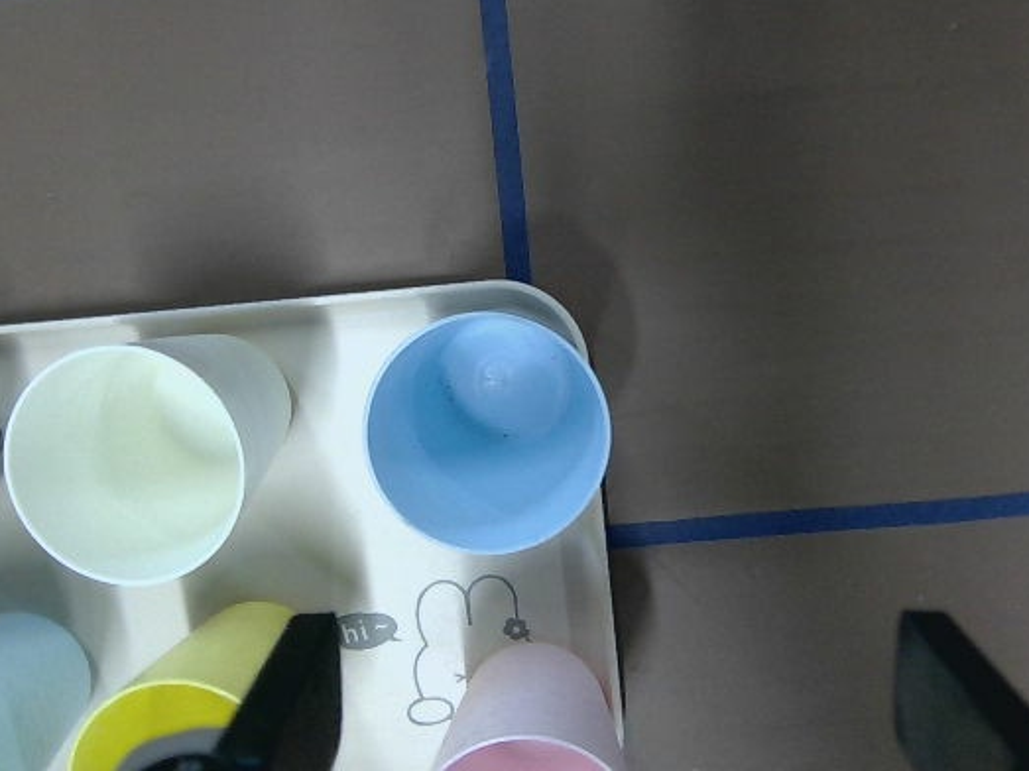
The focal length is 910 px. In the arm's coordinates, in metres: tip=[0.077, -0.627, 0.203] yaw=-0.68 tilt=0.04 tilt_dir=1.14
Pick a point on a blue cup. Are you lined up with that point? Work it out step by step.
Blue cup: at (486, 408)
Where the gripper would land: (602, 454)
Error right in the picture ≈ -0.043 m
Error up in the picture ≈ 0.000 m
Picture right, in the arm's axes = (cos(yaw), sin(yaw)) = (cos(-0.68), sin(-0.68)) = (0.778, -0.629)
Picture up, in the arm's axes = (-sin(yaw), cos(yaw)) = (0.629, 0.778)
Move = error right × picture right + error up × picture up = -0.043 × (0.778, -0.629) + 0.000 × (0.629, 0.778) = (-0.033, 0.027) m
Goal = tip + move = (0.077, -0.627) + (-0.033, 0.027) = (0.044, -0.600) m
Length of the move = √((-0.033)² + 0.027²) = 0.043 m
Lined up (within 0.02 m)? 0.043 ≥ 0.02, so no
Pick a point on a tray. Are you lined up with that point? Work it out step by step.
Tray: at (317, 543)
Where the gripper would land: (602, 454)
Error right in the picture ≈ -0.115 m
Error up in the picture ≈ -0.055 m
Picture right, in the arm's axes = (cos(yaw), sin(yaw)) = (cos(-0.68), sin(-0.68)) = (0.778, -0.629)
Picture up, in the arm's axes = (-sin(yaw), cos(yaw)) = (0.629, 0.778)
Move = error right × picture right + error up × picture up = -0.115 × (0.778, -0.629) + (-0.055) × (0.629, 0.778) = (-0.124, 0.030) m
Goal = tip + move = (0.077, -0.627) + (-0.124, 0.030) = (-0.047, -0.597) m
Length of the move = √((-0.124)² + 0.030²) = 0.128 m
Lined up (within 0.02 m)? 0.128 ≥ 0.02, so no
